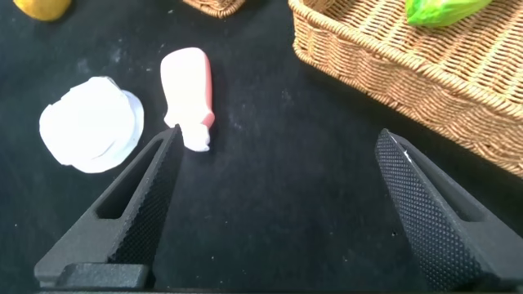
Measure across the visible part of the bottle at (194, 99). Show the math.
True size ≈ 4.8 cm
Edge pixels: (167, 102), (211, 98)
Apparent size = √((211 − 167)² + (102 − 98)²) = 44 px
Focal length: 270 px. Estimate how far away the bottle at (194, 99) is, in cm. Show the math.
Depth = focal length × true size ÷ apparent size = 270 × 4.8 ÷ 44 = 29.5 cm
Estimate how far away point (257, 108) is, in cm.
28.2
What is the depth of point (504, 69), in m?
0.240
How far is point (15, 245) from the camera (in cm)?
27.9
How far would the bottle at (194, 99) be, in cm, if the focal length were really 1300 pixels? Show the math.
Depth = focal length × true size ÷ apparent size = 1300 × 4.8 ÷ 44 = 141.8 cm
